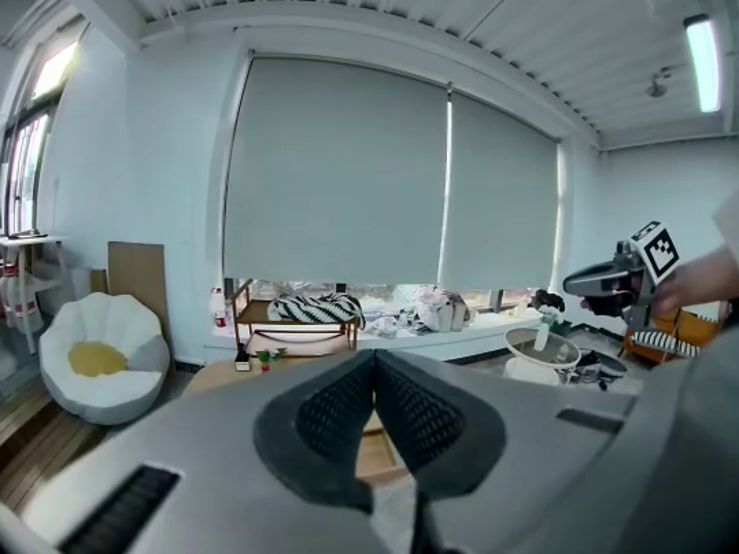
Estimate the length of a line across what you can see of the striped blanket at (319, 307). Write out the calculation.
True span ≈ 52.1 cm
Edges: (271, 304), (361, 311)
Apparent span = √((361 - 271)² + (311 - 304)²) = 90 px
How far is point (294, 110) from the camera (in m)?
1.338
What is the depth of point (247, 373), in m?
0.835
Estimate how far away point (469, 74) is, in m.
1.457
